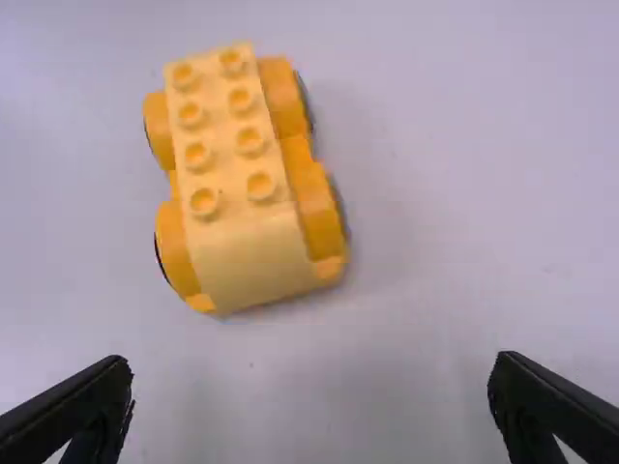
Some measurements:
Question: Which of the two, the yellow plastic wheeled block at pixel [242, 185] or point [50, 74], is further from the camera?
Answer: Point [50, 74], I'd say.

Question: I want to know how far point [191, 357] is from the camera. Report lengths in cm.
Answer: Looks like 13 cm.

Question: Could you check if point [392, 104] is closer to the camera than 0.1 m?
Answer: Nope

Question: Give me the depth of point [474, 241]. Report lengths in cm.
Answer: It's 13 cm away.

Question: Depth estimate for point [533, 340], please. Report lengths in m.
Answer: Its depth is about 0.12 m.

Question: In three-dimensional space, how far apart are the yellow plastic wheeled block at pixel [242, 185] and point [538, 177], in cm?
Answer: Straight line: 11 cm.

